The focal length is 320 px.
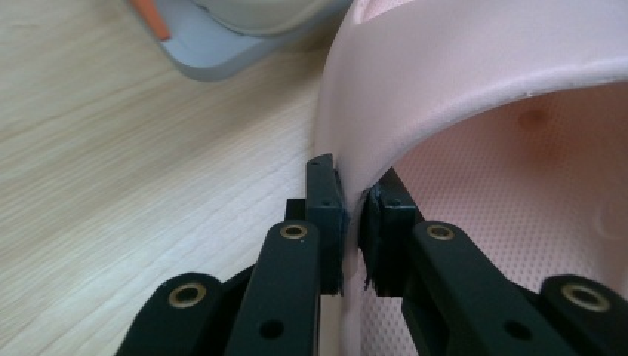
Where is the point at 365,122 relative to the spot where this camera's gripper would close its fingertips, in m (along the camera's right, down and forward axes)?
(0.005, -0.018, -0.021)

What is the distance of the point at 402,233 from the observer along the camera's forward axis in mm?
80

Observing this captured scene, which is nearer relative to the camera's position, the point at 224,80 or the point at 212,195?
the point at 212,195

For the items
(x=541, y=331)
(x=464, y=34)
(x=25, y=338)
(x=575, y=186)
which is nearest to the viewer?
(x=541, y=331)

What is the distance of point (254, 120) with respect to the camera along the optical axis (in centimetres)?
17.9

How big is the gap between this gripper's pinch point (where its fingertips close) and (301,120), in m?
0.08

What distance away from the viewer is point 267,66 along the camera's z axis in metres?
0.19

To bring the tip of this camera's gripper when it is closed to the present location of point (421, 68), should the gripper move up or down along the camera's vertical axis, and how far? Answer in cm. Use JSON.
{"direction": "up", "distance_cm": 3.0}

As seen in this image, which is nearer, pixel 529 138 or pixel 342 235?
pixel 342 235

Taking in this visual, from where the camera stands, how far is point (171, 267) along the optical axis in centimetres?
15.0

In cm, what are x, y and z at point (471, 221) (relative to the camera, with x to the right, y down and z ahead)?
(8.1, 2.2, 16.4)

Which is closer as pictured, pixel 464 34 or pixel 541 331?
pixel 541 331

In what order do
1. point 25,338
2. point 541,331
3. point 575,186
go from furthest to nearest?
1. point 575,186
2. point 25,338
3. point 541,331

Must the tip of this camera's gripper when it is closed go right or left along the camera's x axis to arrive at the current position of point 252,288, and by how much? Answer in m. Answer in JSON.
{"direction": "left", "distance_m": 0.021}

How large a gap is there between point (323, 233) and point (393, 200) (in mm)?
19

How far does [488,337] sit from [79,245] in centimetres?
17.0

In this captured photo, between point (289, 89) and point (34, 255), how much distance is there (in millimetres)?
149

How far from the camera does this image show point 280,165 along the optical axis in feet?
0.56

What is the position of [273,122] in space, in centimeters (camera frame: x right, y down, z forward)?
(-2.3, -3.1, 18.0)

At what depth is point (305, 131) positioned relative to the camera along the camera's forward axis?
0.18m

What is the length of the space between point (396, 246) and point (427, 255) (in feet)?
0.05

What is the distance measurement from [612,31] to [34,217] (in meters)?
0.22

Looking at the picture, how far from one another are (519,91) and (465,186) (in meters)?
0.11

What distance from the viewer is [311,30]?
0.20m

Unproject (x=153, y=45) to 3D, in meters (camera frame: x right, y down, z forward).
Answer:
(-0.096, -0.079, 0.190)

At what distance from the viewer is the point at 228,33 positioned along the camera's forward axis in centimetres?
18.5

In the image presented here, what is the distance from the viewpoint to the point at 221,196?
0.16 m
